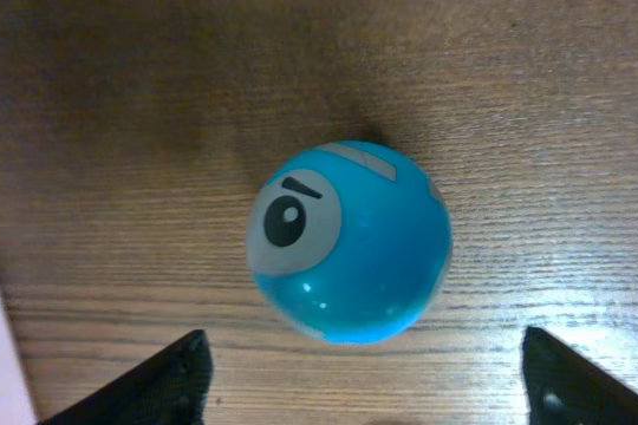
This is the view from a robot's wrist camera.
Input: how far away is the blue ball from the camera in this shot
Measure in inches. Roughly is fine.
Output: About 4 inches
